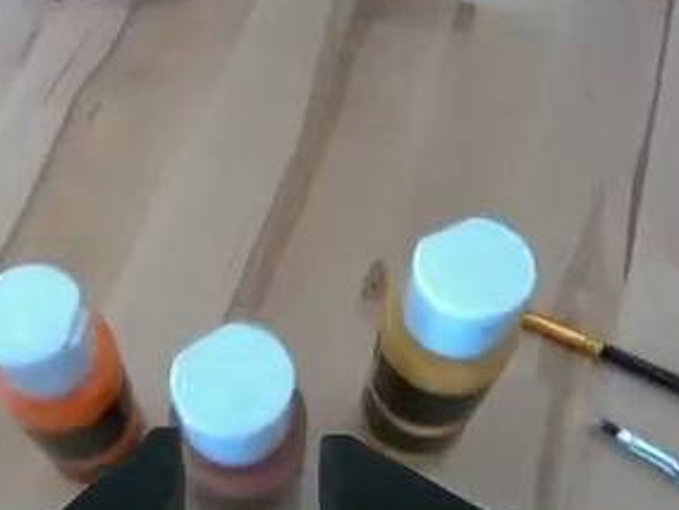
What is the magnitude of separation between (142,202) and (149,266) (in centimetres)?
3.1

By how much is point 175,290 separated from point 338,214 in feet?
0.231

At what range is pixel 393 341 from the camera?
205 millimetres

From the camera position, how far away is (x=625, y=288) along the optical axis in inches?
11.89

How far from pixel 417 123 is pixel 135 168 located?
4.64 inches

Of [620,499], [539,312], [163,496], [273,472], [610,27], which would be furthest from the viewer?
[610,27]

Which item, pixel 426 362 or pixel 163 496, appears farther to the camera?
pixel 426 362

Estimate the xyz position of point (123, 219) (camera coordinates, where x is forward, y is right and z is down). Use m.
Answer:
(0.303, -0.087, -0.015)

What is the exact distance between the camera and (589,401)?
277 mm

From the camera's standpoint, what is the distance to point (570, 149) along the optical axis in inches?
13.18

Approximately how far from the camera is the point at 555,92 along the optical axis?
13.82 inches

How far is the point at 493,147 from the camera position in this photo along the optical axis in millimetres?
334

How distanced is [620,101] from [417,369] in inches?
7.70

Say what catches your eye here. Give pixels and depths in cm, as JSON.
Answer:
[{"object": "ochre bottle", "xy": [448, 341], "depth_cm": 18.7}, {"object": "brown bottle", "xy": [237, 427], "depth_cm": 15.9}, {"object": "orange bottle", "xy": [49, 369], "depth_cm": 16.8}]

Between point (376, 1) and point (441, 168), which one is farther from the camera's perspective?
point (376, 1)

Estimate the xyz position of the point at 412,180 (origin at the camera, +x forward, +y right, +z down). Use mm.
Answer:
(321, 26, -28)

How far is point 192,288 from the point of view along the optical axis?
0.946 ft

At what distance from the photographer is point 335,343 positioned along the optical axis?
281mm
